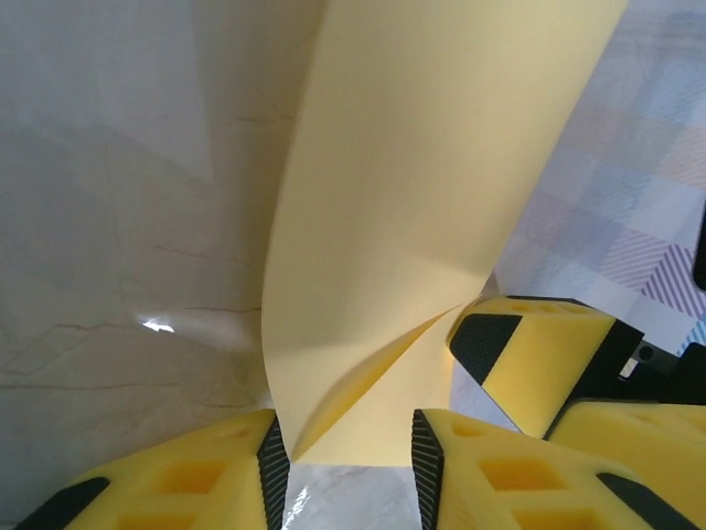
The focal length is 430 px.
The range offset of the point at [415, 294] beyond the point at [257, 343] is 1.4 in.
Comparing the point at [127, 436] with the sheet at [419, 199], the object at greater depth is the sheet at [419, 199].
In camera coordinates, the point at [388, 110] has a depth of 3.1 in.
